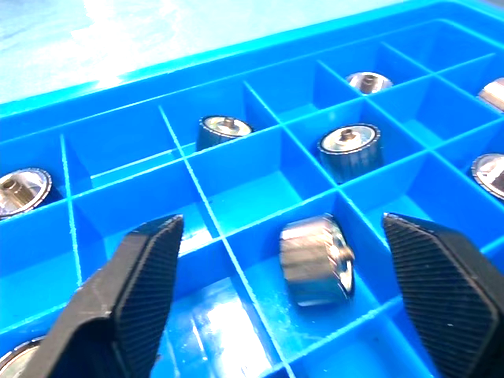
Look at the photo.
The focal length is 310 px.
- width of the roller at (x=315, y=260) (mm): 30
